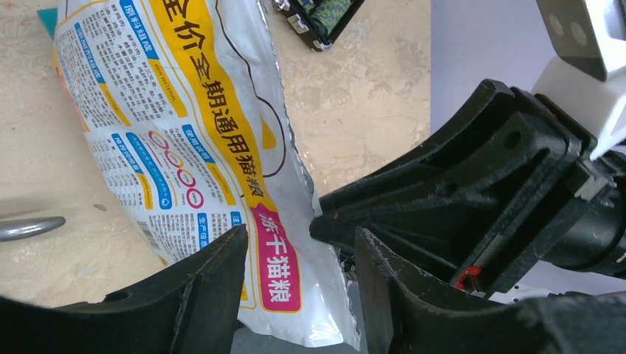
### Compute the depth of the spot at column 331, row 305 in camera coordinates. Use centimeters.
Somewhere near 23.1cm.

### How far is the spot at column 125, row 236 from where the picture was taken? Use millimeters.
I'd say 395mm.

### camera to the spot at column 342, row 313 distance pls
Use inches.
Roughly 9.0in from the viewpoint.

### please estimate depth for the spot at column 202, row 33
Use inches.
It's 6.9in away.

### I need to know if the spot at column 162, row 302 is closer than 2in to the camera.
No

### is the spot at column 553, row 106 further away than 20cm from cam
No

